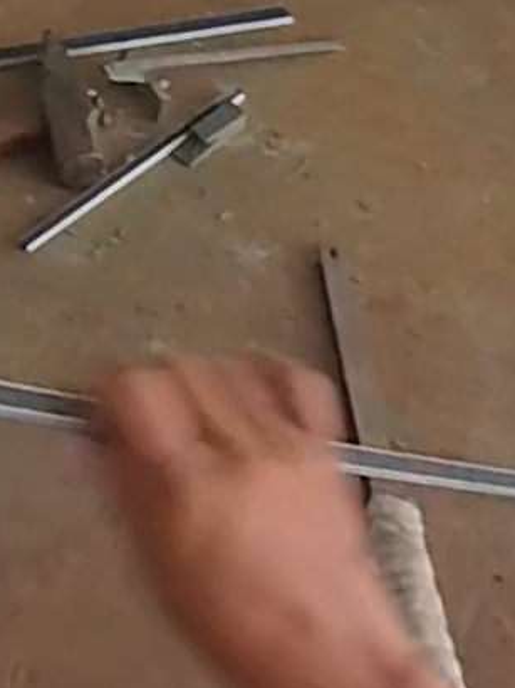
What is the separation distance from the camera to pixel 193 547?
1.116ft

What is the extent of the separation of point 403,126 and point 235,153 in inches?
5.02

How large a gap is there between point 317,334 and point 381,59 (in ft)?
0.821

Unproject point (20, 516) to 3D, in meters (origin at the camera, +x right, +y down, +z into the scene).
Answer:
(-0.123, 0.088, 0.553)

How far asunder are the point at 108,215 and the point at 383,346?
191 mm

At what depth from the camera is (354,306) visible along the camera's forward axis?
668 mm

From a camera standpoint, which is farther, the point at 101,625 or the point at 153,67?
the point at 153,67

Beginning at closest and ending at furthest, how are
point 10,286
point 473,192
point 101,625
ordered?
1. point 101,625
2. point 10,286
3. point 473,192

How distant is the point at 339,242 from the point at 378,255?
0.085 feet

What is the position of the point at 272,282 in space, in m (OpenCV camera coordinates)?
(0.009, -0.039, 0.666)

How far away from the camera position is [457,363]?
65.5cm

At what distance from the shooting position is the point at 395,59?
785 mm

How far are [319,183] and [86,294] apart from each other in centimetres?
18.0

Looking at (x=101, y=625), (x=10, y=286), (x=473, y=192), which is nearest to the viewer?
(x=101, y=625)

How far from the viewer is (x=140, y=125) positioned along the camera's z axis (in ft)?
2.324

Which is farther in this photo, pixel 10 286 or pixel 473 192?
pixel 473 192

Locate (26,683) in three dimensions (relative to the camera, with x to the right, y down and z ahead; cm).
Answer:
(-10.9, 15.8, 51.1)

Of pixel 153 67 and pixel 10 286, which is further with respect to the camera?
pixel 153 67

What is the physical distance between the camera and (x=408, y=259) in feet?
2.264

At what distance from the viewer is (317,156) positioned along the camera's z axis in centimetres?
72.5

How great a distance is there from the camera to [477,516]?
60.3 centimetres

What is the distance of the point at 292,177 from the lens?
709 mm

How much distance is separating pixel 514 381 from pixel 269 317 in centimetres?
14.9
